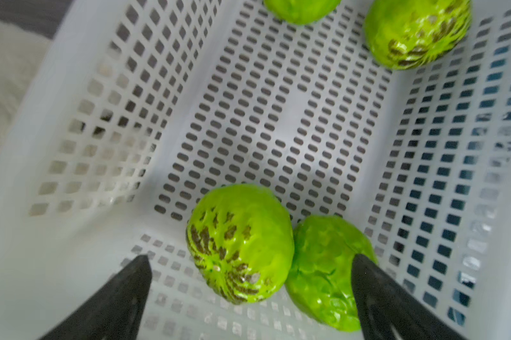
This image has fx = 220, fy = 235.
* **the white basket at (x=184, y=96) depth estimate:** 192mm
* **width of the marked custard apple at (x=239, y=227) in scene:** 67mm
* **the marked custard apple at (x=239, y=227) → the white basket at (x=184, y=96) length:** 119mm
